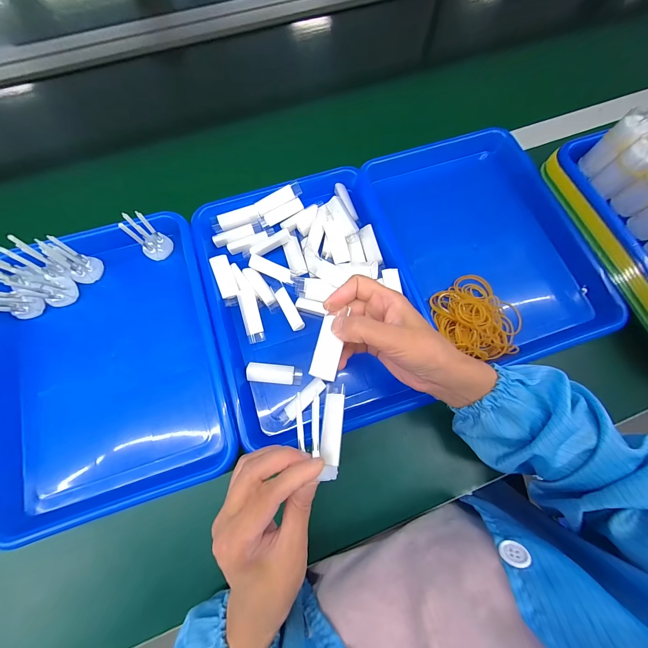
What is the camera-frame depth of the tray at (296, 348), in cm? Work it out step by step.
Opposite edges: (294, 182), (355, 428)
Real size across the view: about 32.3 cm
Size in the image = sqrt((355 - 294)^2 + (428 - 182)^2) = 253 px
Focal length: about 280 px
Depth = focal length * real size / size in the image = 280 * 32.3 / 253 = 35.7 cm
